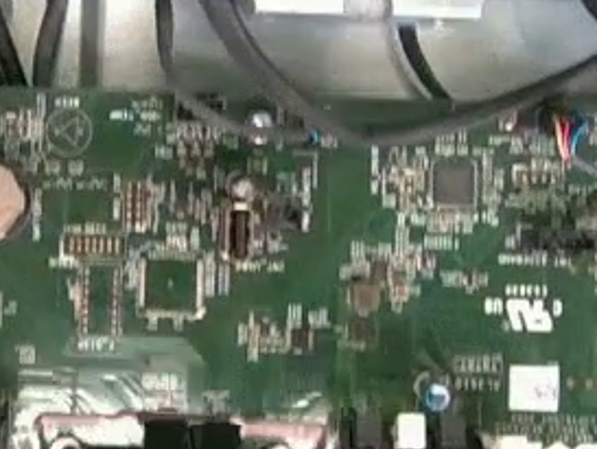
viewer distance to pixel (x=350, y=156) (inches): 9.3
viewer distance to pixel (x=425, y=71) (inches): 9.4
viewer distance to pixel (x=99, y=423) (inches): 9.1
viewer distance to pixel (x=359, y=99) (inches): 9.2
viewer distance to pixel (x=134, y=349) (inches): 9.1
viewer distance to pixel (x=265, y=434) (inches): 9.3
